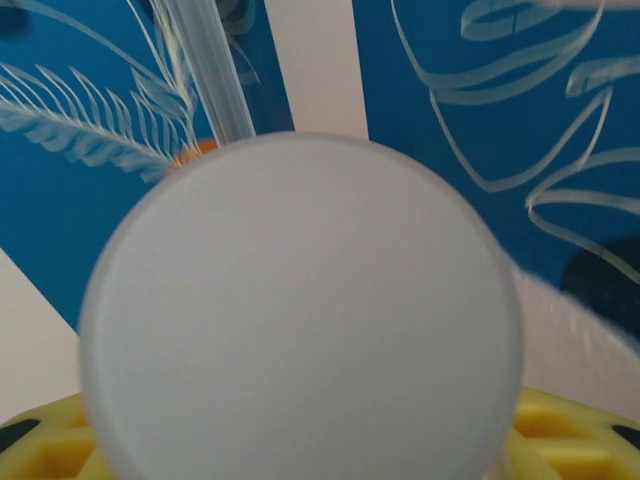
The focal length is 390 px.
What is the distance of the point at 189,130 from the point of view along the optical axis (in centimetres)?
45.7

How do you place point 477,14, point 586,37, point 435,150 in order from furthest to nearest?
1. point 435,150
2. point 477,14
3. point 586,37

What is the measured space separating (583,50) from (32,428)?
0.650ft

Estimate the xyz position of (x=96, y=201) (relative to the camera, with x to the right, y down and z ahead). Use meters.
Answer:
(-0.244, -0.043, 0.430)

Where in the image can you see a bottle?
[300, 310]

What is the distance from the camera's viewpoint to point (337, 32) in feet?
0.85

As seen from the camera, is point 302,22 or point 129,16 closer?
point 302,22

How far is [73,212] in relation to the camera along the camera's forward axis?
16.61 inches

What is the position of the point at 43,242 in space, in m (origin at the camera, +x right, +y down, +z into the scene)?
(-0.294, 0.003, 0.417)

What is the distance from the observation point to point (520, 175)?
198mm

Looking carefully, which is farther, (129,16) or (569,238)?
(129,16)

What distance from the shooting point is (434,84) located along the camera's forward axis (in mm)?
216

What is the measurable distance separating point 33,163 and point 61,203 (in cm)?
4.7

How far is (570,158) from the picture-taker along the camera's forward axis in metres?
0.17

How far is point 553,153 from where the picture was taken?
0.18 metres

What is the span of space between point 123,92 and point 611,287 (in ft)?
1.45

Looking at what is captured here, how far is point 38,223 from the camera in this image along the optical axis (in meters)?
0.41

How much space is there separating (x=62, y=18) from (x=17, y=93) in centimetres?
7.9
